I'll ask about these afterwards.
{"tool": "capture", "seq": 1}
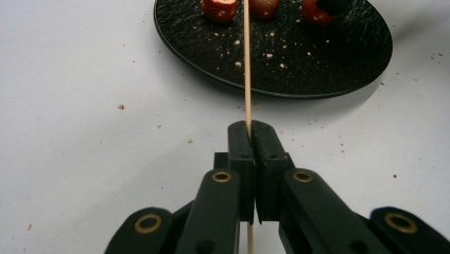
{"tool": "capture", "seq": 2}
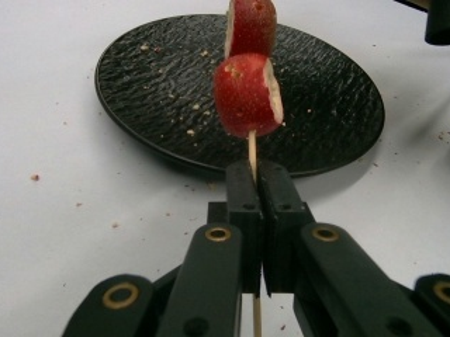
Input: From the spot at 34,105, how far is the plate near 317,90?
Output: 20.9cm
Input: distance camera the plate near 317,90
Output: 24.5cm
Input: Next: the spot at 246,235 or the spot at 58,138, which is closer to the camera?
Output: the spot at 246,235
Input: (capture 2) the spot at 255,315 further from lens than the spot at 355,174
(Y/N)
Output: N
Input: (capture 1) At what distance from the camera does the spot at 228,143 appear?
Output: 8.8cm
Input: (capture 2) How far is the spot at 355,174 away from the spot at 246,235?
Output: 14.6cm
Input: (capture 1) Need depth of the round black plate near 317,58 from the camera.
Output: 19.1cm
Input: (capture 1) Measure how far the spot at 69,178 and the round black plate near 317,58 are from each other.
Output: 19.7cm
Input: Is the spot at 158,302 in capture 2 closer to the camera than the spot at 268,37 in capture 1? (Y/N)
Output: Y
